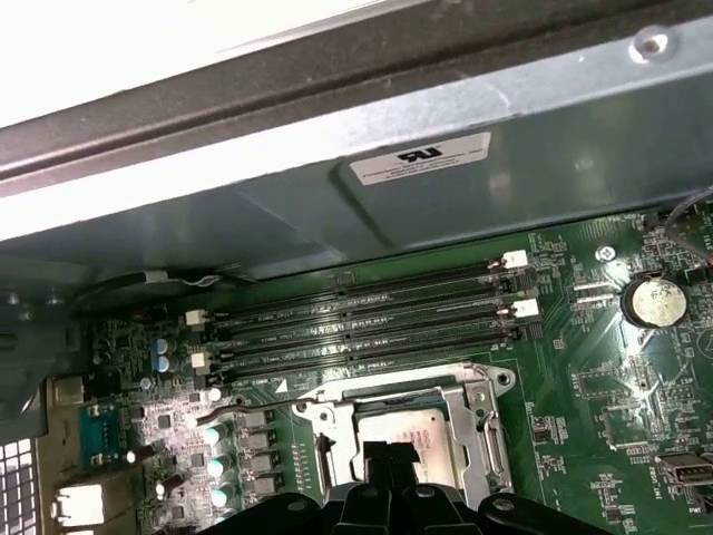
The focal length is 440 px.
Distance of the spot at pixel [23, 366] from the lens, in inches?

6.8 inches

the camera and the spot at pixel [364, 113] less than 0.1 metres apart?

yes

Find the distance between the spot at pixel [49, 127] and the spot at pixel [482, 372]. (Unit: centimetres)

17.3 centimetres

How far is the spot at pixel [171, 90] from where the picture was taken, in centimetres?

6.6 centimetres

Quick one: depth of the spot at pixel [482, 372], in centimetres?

19.1 centimetres

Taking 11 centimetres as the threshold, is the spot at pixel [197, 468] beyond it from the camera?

yes

